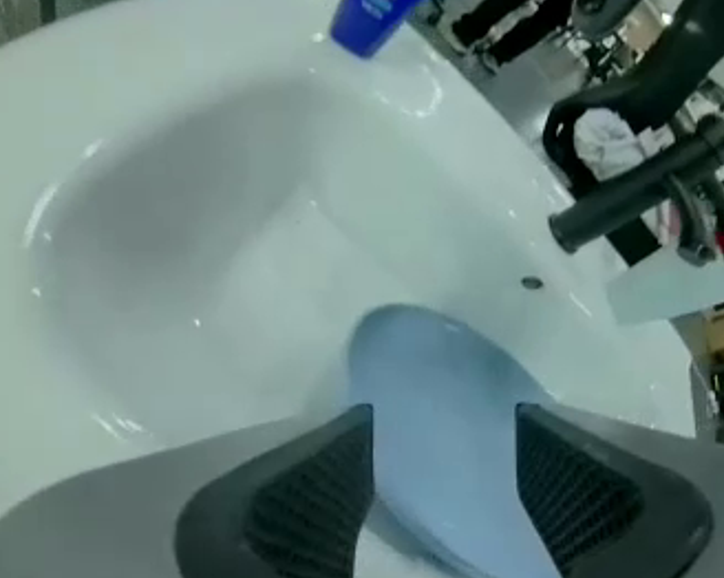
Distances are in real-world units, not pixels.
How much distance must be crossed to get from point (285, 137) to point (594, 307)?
324 millimetres

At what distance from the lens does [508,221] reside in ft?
0.88

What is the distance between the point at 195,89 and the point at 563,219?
30.8 cm

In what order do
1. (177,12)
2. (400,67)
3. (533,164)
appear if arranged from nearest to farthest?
(177,12) < (400,67) < (533,164)

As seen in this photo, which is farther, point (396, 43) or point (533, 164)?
point (533, 164)

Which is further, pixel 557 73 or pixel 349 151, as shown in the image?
pixel 557 73

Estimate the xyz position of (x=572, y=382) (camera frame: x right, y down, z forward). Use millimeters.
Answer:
(229, 112, 322)

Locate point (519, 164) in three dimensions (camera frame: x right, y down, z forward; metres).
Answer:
(0.150, -0.121, 0.284)

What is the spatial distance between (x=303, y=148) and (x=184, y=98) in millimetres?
103

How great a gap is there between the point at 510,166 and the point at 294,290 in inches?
8.88

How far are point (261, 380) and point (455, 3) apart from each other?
2.50 m

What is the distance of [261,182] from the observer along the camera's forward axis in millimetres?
243

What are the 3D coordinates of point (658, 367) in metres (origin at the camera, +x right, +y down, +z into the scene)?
(0.353, 0.109, 0.305)

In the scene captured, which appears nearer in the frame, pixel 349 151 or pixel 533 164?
pixel 349 151

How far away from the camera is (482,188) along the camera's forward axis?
0.26m

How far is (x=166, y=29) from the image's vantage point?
0.520 ft

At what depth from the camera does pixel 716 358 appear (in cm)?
199.2

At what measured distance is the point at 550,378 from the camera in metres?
0.33

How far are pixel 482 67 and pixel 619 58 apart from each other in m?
2.87

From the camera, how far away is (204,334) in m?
0.24

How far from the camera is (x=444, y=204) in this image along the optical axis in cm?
26.8

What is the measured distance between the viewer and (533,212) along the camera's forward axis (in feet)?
0.92

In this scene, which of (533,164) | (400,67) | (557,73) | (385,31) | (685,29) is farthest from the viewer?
(557,73)
